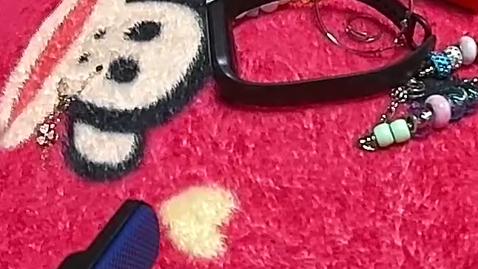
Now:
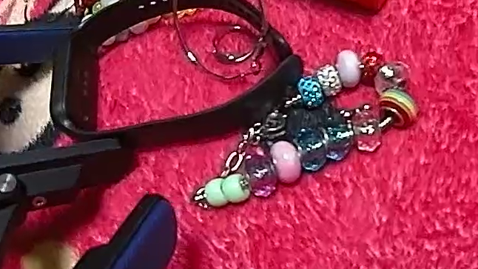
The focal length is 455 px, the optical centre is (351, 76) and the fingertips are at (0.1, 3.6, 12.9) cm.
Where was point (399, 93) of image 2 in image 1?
out of view
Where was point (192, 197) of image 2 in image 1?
[355, 141]
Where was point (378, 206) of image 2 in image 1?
out of view
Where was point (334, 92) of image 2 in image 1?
[457, 66]
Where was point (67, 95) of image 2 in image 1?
[230, 51]
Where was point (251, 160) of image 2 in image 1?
[411, 109]
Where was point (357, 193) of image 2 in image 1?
out of view
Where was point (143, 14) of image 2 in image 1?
out of view
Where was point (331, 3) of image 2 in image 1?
[438, 3]
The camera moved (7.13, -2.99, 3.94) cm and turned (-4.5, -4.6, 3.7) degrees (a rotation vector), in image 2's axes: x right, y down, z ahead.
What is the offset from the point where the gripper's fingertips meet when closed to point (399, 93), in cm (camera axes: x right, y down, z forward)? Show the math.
In image 1: out of view, so can't triangulate
Estimated depth ≈ 14.9 cm
Right of the camera = (x - centre x) × depth / focal length = (399 - 351) × 14.9 / 455 = 1.6 cm
Down from the camera = (y - centre y) × depth / focal length = (93 - 76) × 14.9 / 455 = 0.6 cm
From the fingertips = (right, down, depth) - fingertips = (1.6, 0.6, 14.9) - (0.1, 3.6, 12.9) = (1.5, -3.0, 2.0) cm
Between the fingers? no
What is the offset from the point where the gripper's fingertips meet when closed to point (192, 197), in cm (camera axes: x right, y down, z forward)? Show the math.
In image 1: (355, 141)
Lens distortion: noticeable, but triangulation still works here
Corrected for the turn = (355, 141) rotated by (4.5, 4.6, -3.7) degrees = (394, 104)
Parallax in x = 394 - 192 = 202 px
Pixels from centre = 394 - 351 = 43 px
Depth = (focal length × move right - pixels from centre × move ahead) / parallax = (455 × 7.13 - 43 × 3.94) / 202 = (3244.15 - 169.42) / 202 = 3074.73 / 202 = 15.2 cm
Right of the camera ≈ -5.7 cm
Down from the camera ≈ 4.3 cm
From the fingertips = (right, down, depth) - fingertips = (-5.7, 4.3, 15.2) - (0.1, 3.6, 12.9) = (-5.8, 0.7, 2.3) cm
Between the fingers? no
